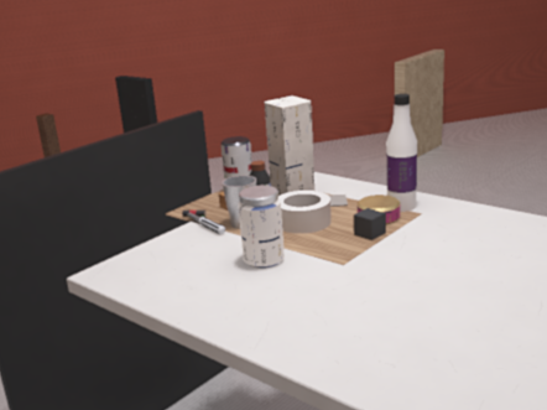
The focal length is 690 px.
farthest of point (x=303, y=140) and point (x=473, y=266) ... point (x=303, y=140)
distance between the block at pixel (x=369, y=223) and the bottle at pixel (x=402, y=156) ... 0.18 metres
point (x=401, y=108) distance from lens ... 1.34 metres
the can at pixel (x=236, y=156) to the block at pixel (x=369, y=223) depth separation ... 0.25 metres
